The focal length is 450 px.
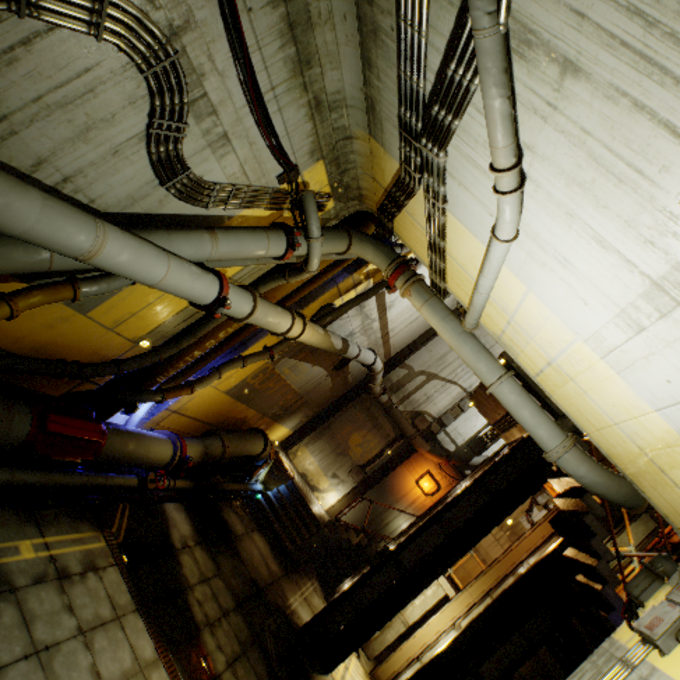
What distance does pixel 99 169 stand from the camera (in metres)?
5.35

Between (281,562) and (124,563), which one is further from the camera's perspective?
(281,562)

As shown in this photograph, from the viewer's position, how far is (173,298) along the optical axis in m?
7.97

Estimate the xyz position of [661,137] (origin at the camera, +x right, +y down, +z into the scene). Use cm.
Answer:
(227, -143, 297)

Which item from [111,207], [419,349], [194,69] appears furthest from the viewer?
[419,349]

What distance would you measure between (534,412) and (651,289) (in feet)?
13.4

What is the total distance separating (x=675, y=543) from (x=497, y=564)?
5.79m

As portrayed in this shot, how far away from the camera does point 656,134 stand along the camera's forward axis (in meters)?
2.98

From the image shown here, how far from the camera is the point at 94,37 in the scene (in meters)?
4.22

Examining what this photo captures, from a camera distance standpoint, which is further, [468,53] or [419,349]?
[419,349]

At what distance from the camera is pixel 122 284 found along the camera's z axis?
611cm

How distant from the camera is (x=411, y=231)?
26.4ft

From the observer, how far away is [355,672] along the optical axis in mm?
13494

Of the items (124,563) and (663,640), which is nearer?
(663,640)

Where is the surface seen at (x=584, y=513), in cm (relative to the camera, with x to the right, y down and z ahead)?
(546, 384, 979)

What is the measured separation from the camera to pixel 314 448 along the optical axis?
64.6 feet

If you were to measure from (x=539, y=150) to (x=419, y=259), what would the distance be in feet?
14.9

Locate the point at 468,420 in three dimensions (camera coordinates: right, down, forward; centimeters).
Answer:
(559, 347, 1914)

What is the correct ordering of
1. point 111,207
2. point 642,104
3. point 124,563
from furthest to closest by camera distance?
point 124,563
point 111,207
point 642,104

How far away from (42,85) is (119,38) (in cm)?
86

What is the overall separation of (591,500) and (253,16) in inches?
422

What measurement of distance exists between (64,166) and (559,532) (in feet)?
41.4

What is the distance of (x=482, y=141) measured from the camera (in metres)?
4.69
